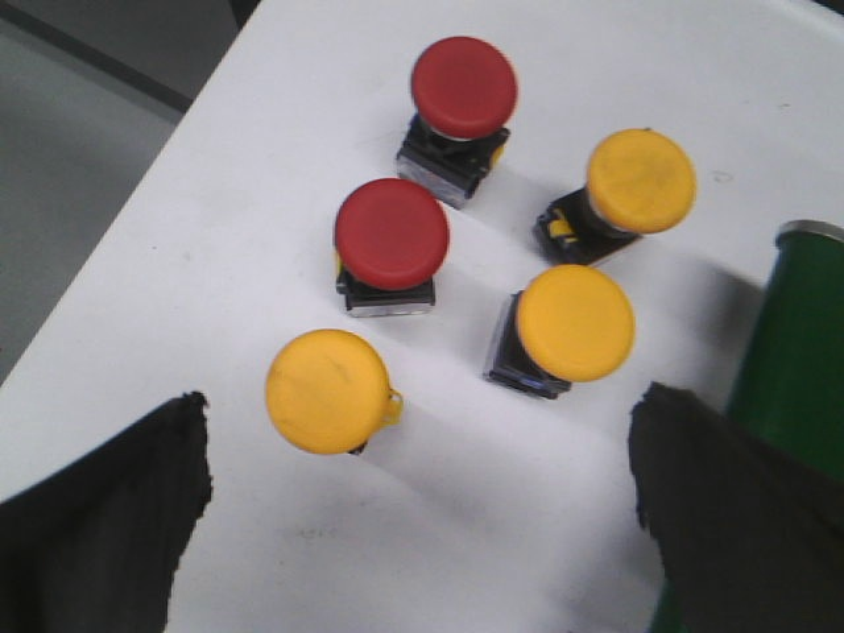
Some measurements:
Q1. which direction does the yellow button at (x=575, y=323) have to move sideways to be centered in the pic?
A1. Left

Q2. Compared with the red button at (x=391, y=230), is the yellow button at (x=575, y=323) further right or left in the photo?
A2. Right

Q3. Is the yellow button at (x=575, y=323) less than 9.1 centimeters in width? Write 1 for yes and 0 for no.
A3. 1

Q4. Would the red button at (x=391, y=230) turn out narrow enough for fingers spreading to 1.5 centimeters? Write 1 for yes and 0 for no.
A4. 0

